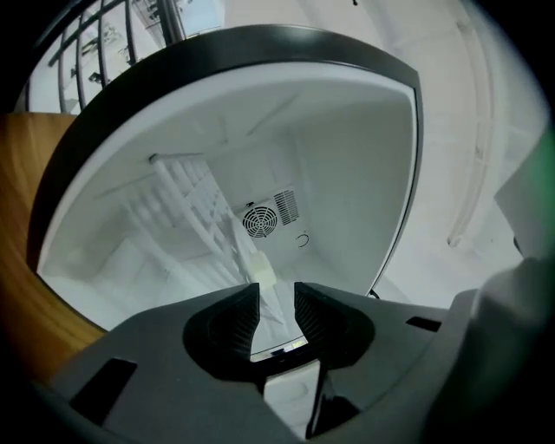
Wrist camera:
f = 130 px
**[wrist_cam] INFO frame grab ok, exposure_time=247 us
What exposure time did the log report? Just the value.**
247 us

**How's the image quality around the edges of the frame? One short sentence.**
The corners are dark from heavy vignetting.

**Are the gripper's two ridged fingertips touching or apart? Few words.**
Apart, with a gap between

**How far off is the point at (x=255, y=198) from whoever took this picture?**
Estimated at 26.1 centimetres.

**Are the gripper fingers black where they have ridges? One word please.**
Yes

